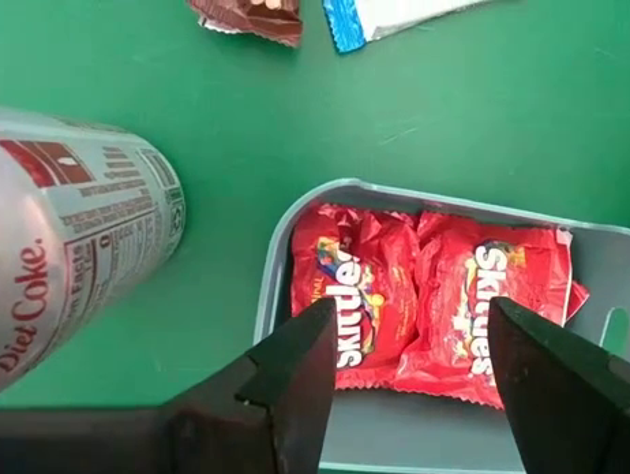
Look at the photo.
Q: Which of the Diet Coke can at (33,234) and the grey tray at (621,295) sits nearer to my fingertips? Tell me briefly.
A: Closest is the Diet Coke can.
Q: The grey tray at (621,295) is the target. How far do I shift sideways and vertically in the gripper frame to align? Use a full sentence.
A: The gripper should go 9.6 cm to the right and 3.2 cm down.
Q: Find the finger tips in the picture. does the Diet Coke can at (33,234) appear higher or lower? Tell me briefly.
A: In the picture, the Diet Coke can at (33,234) appears higher than the finger tips.
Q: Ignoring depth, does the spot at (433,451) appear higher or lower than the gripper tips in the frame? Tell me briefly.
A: The spot at (433,451) is lower in the frame.
